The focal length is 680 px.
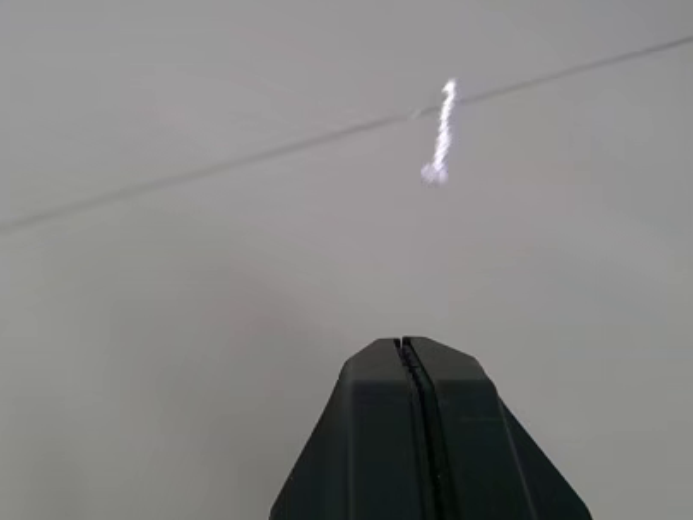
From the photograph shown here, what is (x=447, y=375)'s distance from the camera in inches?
2.98

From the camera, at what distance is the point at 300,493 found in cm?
6.7

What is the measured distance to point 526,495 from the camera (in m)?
0.062

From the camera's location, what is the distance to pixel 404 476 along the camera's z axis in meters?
0.063

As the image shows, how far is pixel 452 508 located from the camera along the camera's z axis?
0.198 feet
